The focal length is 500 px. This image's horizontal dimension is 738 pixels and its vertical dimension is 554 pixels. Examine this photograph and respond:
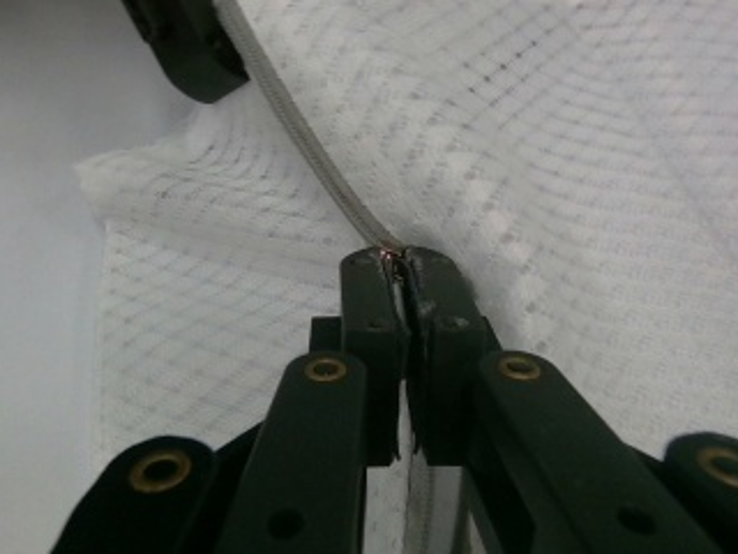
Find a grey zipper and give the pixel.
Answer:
[300, 139]

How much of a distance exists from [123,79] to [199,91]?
83 millimetres

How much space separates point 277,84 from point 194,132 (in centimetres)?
7.5

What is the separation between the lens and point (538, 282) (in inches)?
3.89

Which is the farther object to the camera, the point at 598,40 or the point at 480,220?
the point at 598,40

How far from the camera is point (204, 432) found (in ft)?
0.399

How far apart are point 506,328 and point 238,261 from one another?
0.252ft

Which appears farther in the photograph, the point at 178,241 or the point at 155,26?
the point at 178,241

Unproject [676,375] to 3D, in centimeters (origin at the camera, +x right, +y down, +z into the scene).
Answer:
(7.0, 2.2, 11.4)

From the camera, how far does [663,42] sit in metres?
0.152

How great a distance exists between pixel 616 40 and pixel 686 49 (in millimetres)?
19

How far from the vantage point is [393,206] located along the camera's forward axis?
0.339ft

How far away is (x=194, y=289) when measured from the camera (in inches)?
5.58

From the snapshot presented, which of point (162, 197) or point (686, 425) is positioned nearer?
point (686, 425)

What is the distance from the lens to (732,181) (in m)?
0.131

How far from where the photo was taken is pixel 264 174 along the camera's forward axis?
142 mm

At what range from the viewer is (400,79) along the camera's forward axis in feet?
0.337

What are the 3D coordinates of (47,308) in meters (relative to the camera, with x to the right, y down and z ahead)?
(-0.095, 0.009, 0.146)
